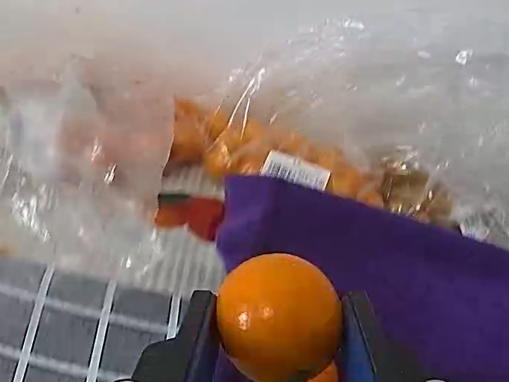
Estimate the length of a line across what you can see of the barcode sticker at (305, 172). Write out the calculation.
Actual span ~ 5.7 cm
Endpoints: (265, 161), (330, 179)
Span in the image = sqrt((330 - 265)**2 + (179 - 161)**2) = 67 px
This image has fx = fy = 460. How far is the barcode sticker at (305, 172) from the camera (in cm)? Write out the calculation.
Depth = focal length * actual span / span in the image = 460 * 5.7 / 67 = 39.1 cm
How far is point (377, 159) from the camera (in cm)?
43.2
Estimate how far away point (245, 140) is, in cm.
40.0
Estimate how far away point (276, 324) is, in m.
0.099
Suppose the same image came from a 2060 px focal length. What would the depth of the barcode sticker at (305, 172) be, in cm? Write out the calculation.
Depth = focal length * actual span / span in the image = 2060 * 5.7 / 67 = 175.3 cm
